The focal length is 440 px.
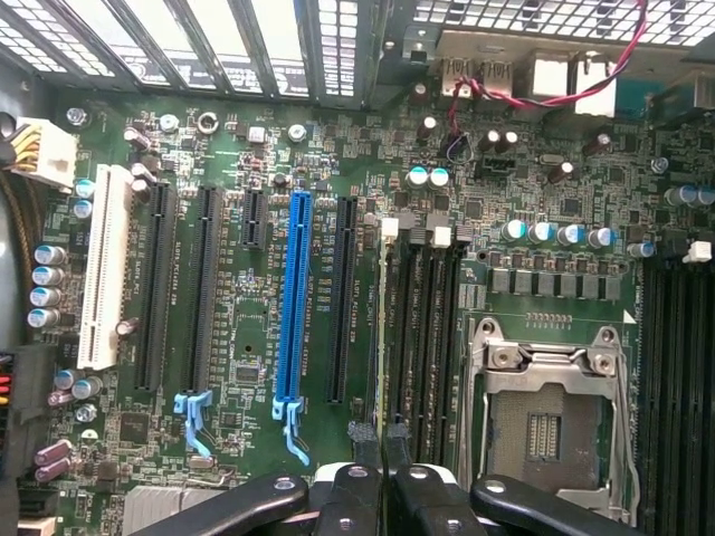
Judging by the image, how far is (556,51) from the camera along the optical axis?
0.176 m

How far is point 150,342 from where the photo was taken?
0.188 meters

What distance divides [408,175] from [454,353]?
0.271 feet

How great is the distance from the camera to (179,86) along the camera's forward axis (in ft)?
0.635

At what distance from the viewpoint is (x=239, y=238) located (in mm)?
199

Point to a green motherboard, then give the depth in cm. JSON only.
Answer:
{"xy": [240, 448], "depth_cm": 19.4}

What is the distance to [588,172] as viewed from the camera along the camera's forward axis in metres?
0.206

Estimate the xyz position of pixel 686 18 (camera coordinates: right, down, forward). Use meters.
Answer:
(0.118, -0.091, 0.156)

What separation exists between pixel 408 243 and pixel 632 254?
0.109 meters

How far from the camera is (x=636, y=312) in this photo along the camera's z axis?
0.203 m

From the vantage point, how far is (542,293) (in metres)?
0.197

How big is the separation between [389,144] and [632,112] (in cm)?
11.7

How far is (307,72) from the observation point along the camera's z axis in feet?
0.567

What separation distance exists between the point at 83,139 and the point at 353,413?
0.175 metres

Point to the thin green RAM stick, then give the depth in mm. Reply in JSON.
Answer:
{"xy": [385, 324], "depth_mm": 197}

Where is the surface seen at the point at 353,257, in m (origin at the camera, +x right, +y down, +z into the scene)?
(-0.001, -0.007, 0.195)
